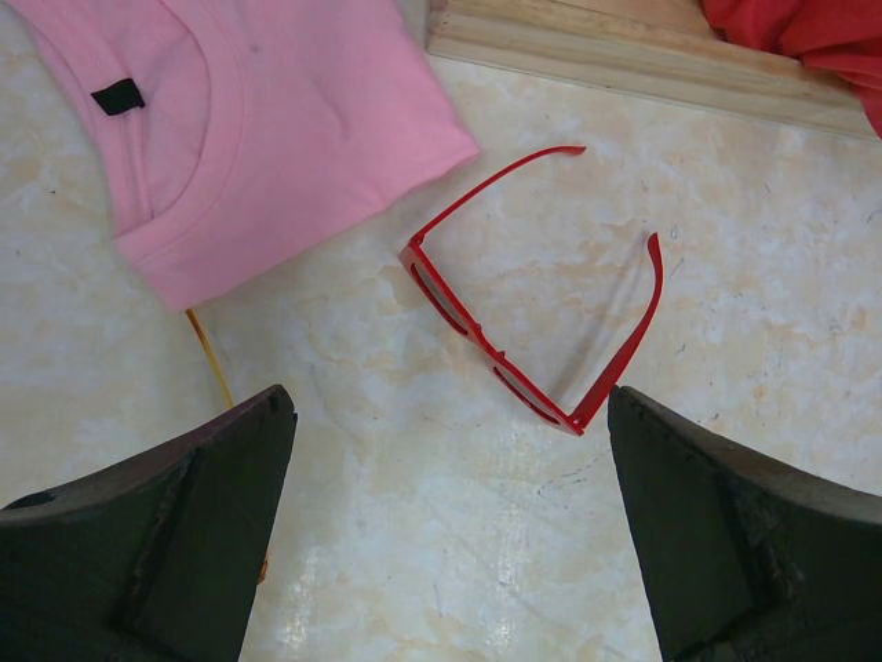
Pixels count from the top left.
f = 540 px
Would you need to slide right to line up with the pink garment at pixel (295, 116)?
No.

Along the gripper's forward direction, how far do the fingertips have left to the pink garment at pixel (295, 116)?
Approx. 7.5in.

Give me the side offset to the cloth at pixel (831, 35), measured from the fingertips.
Right 9.0in.

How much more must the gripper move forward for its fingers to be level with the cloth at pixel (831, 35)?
Approx. 10.4in.

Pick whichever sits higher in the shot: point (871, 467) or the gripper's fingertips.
The gripper's fingertips.

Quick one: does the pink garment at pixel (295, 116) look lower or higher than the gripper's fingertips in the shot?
Higher.

